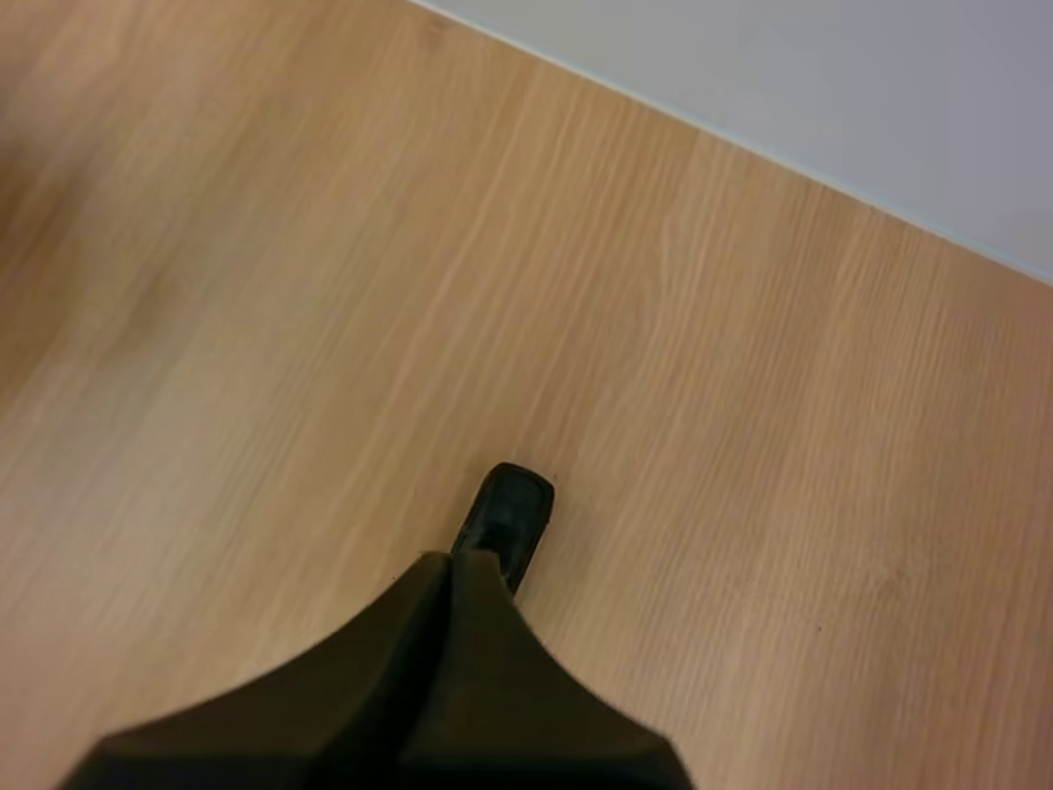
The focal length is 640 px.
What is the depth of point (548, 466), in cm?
32.4
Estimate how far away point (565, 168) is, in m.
0.390
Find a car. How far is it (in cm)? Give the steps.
Position in the image: (512, 515)
Endpoints: (471, 508), (538, 540)
Size in pixels = sqrt((538 - 471)**2 + (540 - 508)**2) = 74 px
Physical size ~ 3.4 cm
Distance from the camera = focal length * physical size / size in pixels = 640 * 3.4 / 74 = 29.4 cm
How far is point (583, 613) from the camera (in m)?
0.301
